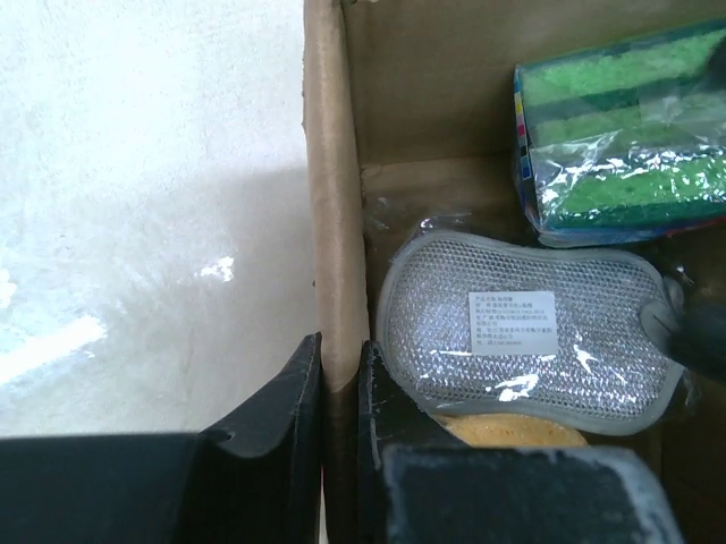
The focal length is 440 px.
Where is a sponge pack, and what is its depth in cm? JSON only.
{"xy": [621, 121], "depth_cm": 16.0}
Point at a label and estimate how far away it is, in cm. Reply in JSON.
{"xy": [513, 323], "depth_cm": 21.3}
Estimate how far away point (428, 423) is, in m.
0.080
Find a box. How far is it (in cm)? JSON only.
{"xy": [410, 116], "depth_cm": 19.8}
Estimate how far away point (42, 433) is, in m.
0.222
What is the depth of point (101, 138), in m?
0.236
